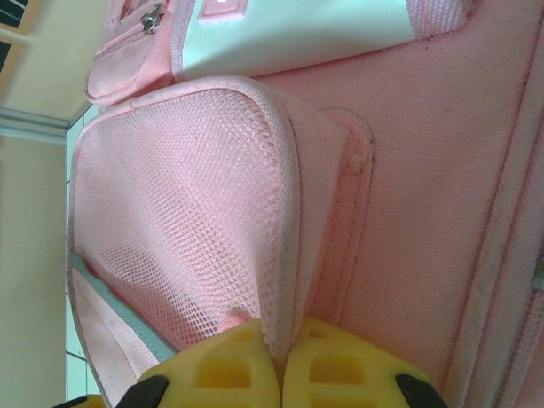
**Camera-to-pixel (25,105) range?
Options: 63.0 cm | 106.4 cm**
63.0 cm

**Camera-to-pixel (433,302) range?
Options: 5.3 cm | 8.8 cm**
8.8 cm

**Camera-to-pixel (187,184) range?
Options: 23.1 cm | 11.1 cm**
11.1 cm

